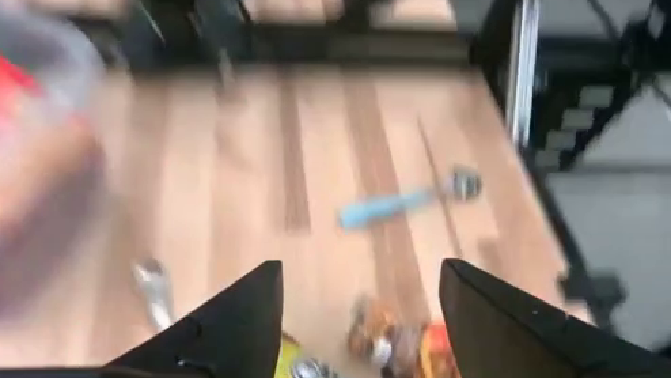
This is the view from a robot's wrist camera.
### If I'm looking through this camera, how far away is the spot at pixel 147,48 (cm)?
The spot at pixel 147,48 sits about 47.1 cm away.

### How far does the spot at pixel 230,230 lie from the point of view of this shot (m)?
Roughly 0.380 m.

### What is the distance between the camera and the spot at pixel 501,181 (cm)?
45.6 cm.

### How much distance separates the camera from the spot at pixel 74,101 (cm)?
The spot at pixel 74,101 sits about 26.0 cm away.

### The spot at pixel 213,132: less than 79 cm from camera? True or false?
True

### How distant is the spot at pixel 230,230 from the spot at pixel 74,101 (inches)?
Around 6.4 in, point to point.

